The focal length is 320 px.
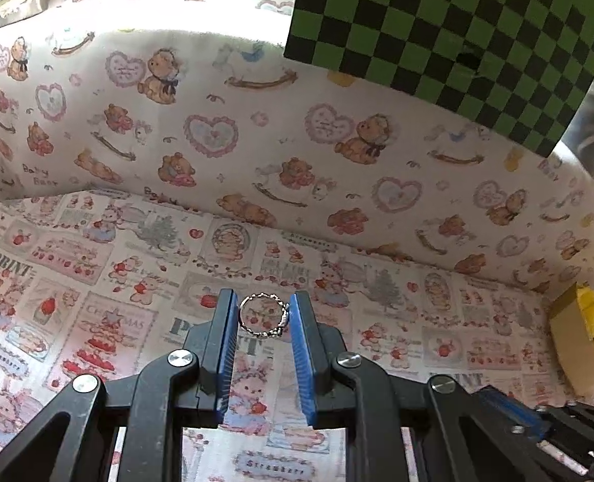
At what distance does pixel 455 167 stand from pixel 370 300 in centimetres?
11.1

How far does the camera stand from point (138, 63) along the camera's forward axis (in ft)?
0.491

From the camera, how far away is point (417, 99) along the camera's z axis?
15.7 cm

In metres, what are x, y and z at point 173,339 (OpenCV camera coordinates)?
(-0.070, 0.058, 0.166)

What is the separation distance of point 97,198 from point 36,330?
124mm

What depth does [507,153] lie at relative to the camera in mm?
172

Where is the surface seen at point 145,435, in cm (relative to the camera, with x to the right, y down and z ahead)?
(-2.8, 3.9, 4.7)

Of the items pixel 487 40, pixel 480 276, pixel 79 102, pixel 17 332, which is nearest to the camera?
pixel 487 40

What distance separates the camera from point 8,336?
5.15 inches

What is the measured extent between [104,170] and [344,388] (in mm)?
237

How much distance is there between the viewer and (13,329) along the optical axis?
13.5cm

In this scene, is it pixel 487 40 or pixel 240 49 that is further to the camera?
pixel 240 49

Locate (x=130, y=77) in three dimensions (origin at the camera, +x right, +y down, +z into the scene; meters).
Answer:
(-0.102, -0.102, 0.157)

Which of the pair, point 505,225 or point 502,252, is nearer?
point 505,225

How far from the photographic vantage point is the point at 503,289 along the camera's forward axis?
0.876 feet

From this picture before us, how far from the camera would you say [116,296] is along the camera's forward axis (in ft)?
0.569

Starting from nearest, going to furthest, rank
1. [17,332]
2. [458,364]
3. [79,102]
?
1. [17,332]
2. [79,102]
3. [458,364]

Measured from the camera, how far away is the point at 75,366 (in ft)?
0.454

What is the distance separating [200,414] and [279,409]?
0.363 feet

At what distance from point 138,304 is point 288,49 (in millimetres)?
167

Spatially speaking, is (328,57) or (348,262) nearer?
(328,57)

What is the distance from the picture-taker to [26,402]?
111mm

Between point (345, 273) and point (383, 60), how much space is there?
153mm
